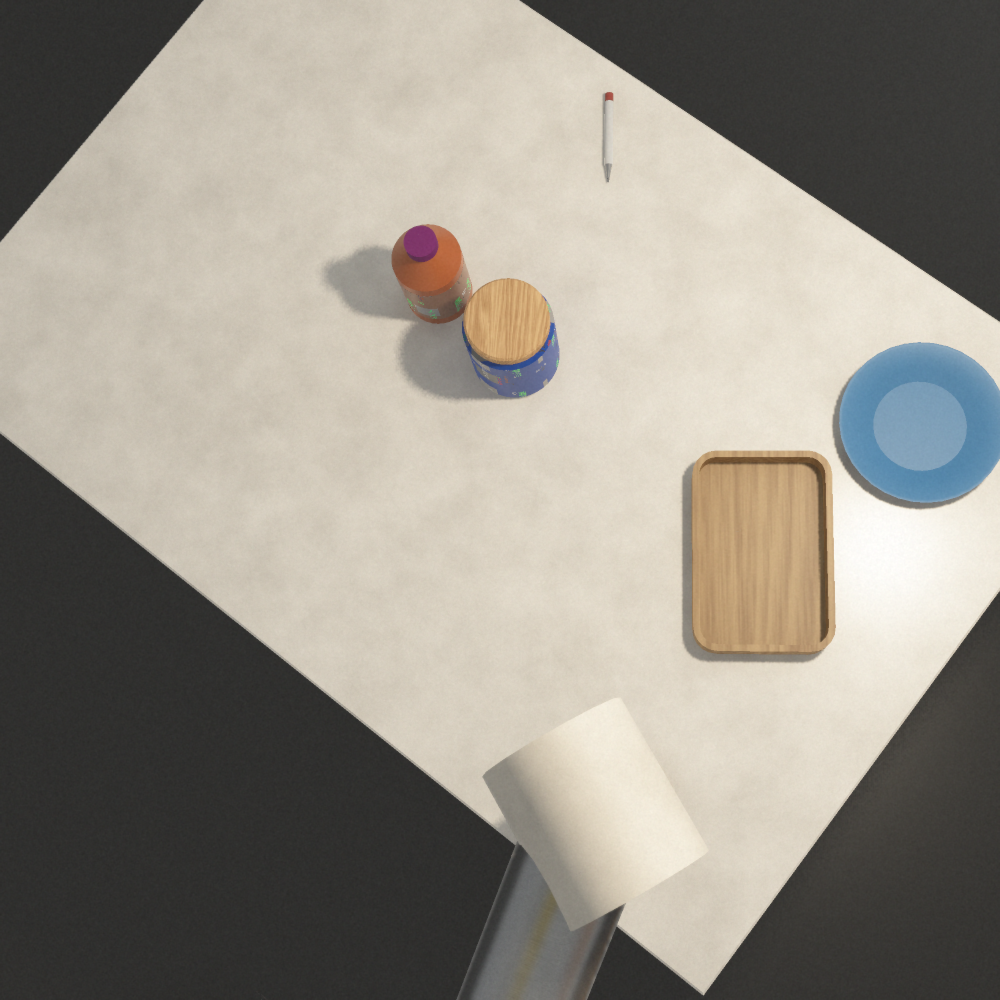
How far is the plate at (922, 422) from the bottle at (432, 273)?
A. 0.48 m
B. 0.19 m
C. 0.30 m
A. 0.48 m
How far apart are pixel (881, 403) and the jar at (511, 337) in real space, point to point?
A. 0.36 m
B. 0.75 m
A. 0.36 m
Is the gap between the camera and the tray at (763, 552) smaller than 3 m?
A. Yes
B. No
A. Yes
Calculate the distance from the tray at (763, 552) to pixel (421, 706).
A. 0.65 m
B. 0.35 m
B. 0.35 m
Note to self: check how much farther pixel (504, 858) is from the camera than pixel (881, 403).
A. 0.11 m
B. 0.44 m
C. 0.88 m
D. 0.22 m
C. 0.88 m
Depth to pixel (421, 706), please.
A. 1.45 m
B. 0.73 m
A. 1.45 m
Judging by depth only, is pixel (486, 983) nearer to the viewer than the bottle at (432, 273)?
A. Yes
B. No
A. Yes
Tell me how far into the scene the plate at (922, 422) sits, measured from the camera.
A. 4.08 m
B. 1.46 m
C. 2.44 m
B. 1.46 m
